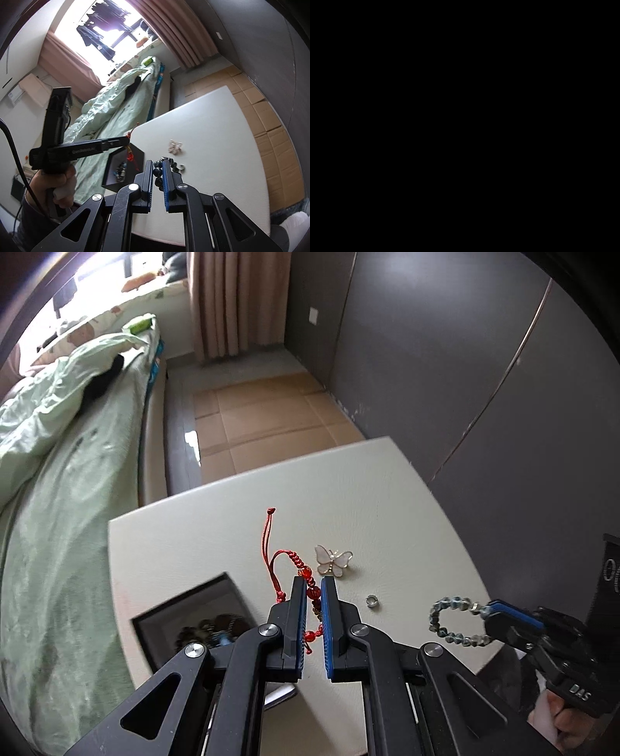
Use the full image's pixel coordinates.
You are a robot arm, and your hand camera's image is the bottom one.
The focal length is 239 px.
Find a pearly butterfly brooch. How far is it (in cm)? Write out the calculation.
Pixel: (332, 560)
Edge pixels: (316, 559), (347, 566)
Span in the image = sqrt((347 - 316)^2 + (566 - 559)^2) = 32 px
Physical span ≈ 3.3 cm
Distance from the camera = focal length * physical span / span in the image = 239 * 3.3 / 32 = 24.6 cm
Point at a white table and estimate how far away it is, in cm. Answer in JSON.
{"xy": [387, 504], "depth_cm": 28.8}
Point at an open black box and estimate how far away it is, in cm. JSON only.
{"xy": [194, 621], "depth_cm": 18.7}
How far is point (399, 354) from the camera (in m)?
0.590
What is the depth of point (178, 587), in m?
0.215
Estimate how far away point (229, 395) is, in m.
1.022
